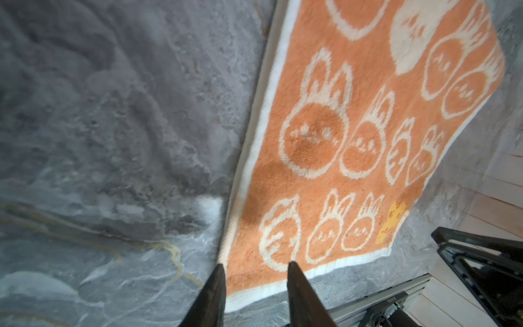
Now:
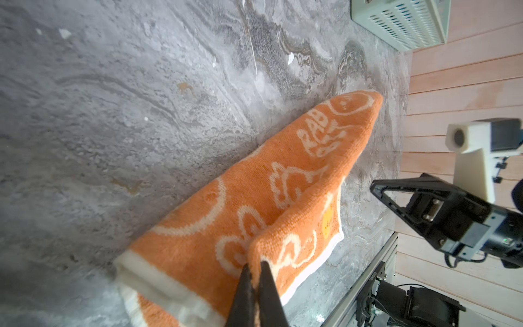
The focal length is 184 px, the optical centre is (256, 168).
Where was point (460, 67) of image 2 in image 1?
out of view
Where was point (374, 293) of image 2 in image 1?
[387, 315]
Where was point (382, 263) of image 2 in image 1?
[405, 294]
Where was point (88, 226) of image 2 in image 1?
[218, 42]
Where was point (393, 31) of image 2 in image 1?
out of view
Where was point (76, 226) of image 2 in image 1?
[210, 34]
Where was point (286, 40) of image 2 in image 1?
out of view
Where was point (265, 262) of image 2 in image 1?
moved
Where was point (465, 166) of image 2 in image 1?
out of view
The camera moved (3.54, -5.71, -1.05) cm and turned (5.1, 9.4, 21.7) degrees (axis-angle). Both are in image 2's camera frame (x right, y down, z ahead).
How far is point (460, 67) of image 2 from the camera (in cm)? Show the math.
Match in image 1: out of view, so can't triangulate
Estimated depth ≈ 54.8 cm
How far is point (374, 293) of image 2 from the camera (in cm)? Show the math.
Match in image 1: (387, 315)
Lens distortion: small, but non-square pixels can throw off triangulation
Estimated depth ≈ 43.5 cm
